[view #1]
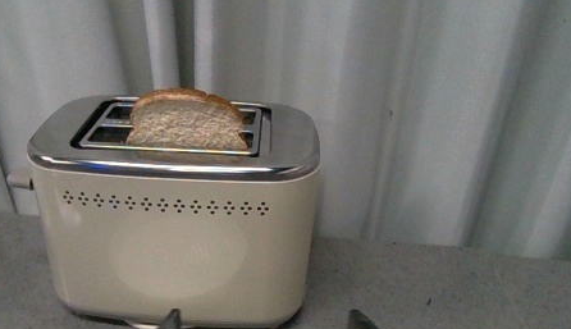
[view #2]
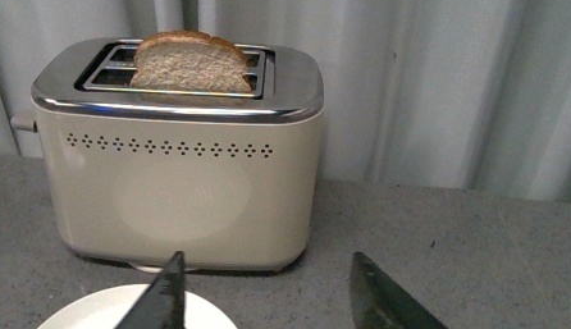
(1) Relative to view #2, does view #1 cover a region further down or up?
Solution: Up
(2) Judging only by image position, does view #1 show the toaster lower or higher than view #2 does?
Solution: Lower
